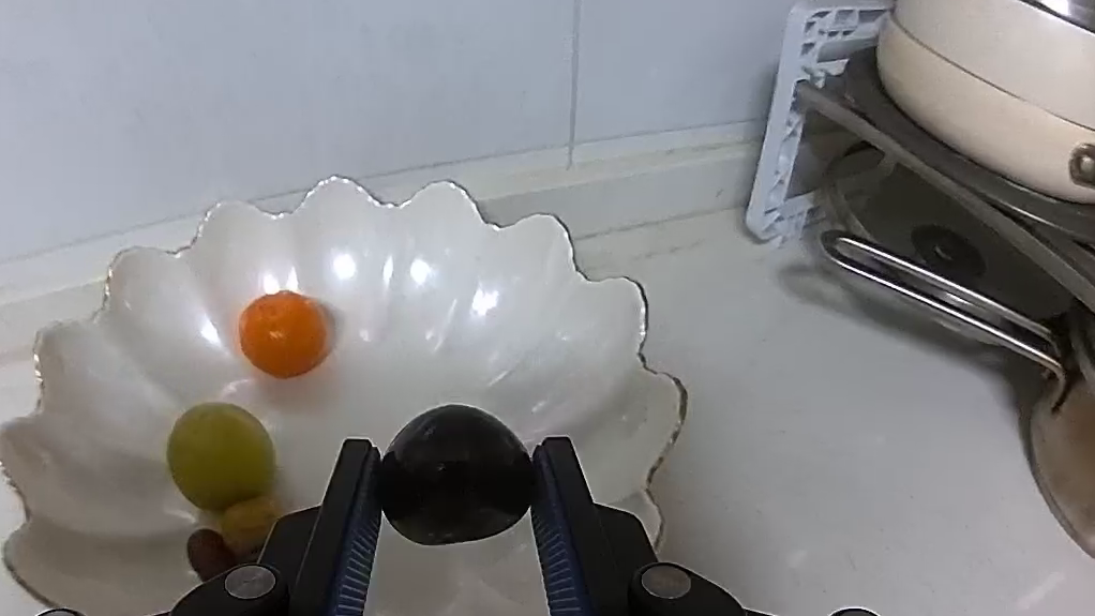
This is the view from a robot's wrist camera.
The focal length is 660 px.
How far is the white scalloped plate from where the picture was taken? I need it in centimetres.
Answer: 34.9
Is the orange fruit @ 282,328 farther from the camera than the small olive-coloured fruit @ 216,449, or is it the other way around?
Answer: orange fruit
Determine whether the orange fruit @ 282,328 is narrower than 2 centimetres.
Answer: no
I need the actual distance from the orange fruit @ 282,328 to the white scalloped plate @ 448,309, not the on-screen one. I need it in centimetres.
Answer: 8.7
